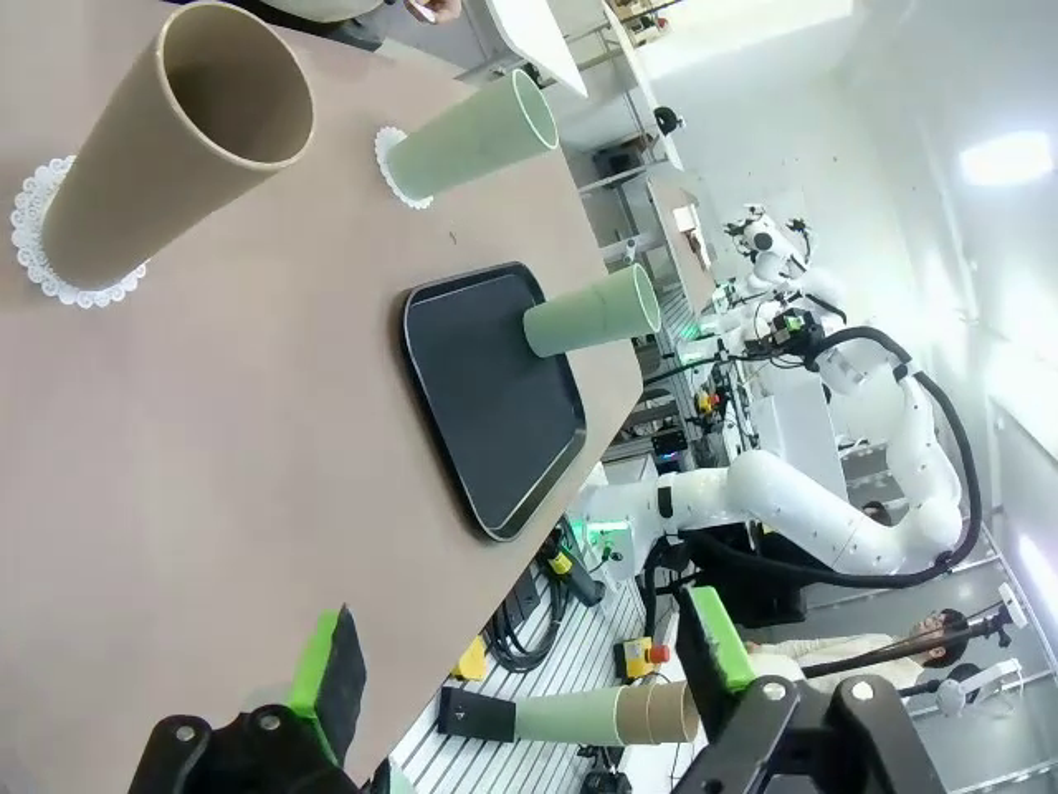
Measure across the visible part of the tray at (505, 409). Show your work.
Real size ≈ 25.8 cm
Edge pixels: (456, 279), (539, 503)
Size in the image = sqrt((539 - 456)^2 + (503 - 279)^2) = 239 px
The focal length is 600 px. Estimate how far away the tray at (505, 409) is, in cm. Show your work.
Depth = focal length * real size / size in the image = 600 * 25.8 / 239 = 64.8 cm
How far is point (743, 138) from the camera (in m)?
4.379
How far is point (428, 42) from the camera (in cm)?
280.8
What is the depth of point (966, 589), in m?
3.119
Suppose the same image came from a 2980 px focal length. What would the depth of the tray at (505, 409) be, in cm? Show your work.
Depth = focal length * real size / size in the image = 2980 * 25.8 / 239 = 321.7 cm
